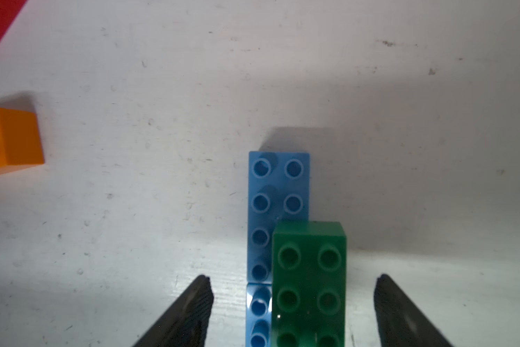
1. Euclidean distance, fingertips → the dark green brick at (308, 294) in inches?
0.3 inches
